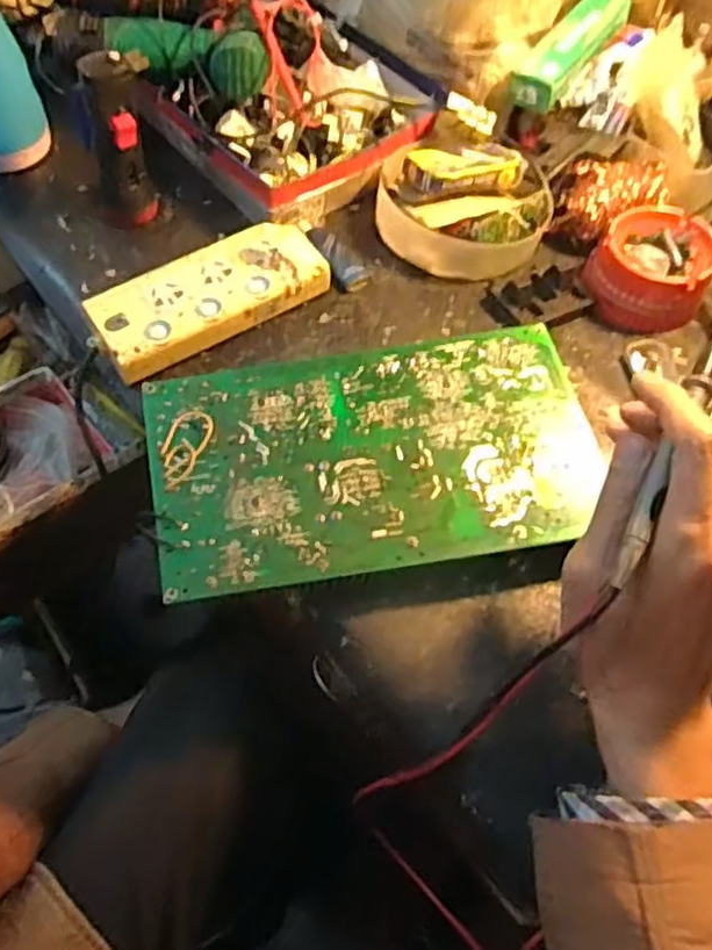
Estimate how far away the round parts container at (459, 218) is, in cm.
60.7
